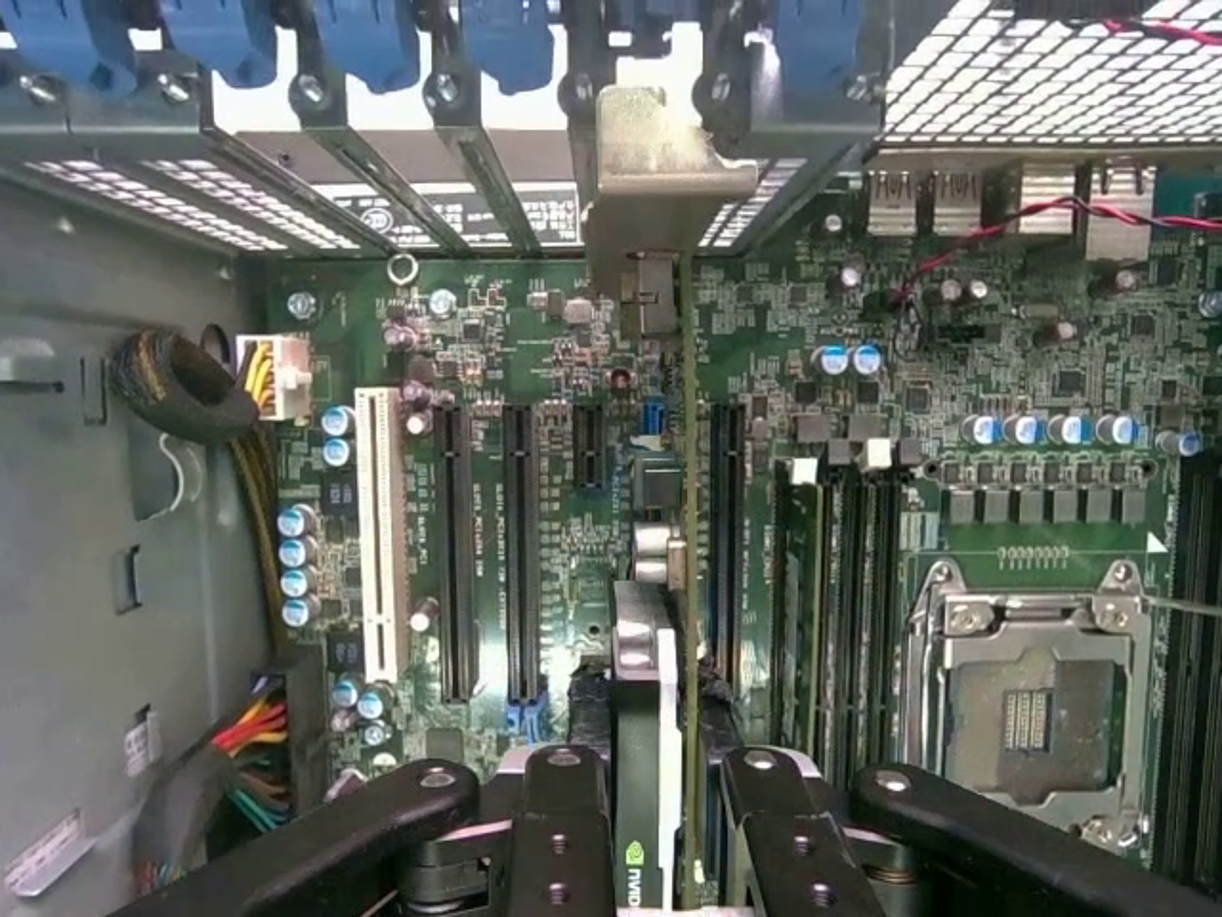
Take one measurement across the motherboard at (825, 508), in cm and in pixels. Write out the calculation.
Real size ≈ 27.5 cm
Edges: (279, 449), (1175, 546)
Apparent size = √((1175 - 279)² + (546 - 449)²) = 901 px
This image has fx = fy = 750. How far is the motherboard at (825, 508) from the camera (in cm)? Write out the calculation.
Distance from the camera = focal length · real size / apparent size = 750 · 27.5 / 901 = 22.9 cm
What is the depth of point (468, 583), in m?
0.229
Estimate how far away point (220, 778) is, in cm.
18.2
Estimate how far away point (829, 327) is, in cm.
22.2
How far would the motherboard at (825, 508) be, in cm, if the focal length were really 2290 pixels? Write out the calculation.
Distance from the camera = focal length · real size / apparent size = 2290 · 27.5 / 901 = 69.9 cm
